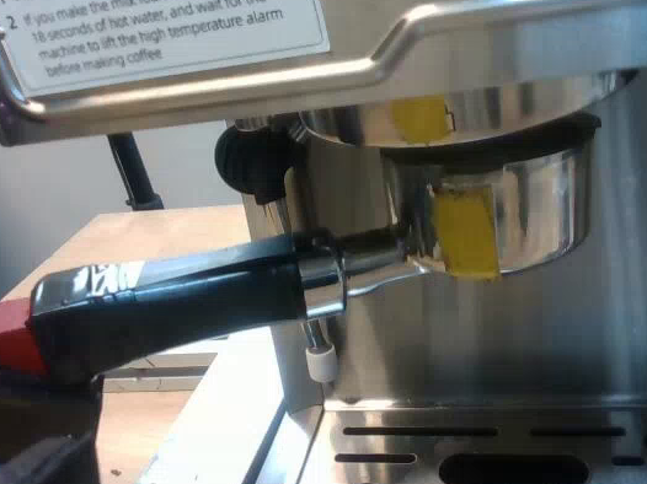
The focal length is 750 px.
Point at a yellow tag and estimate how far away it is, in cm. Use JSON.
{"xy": [461, 213], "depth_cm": 19.8}
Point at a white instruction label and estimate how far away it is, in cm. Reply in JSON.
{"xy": [68, 39], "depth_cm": 15.6}
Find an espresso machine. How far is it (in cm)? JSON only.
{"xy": [503, 182], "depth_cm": 19.1}
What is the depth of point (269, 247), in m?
0.216
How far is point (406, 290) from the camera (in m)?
0.301
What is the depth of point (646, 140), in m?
0.257
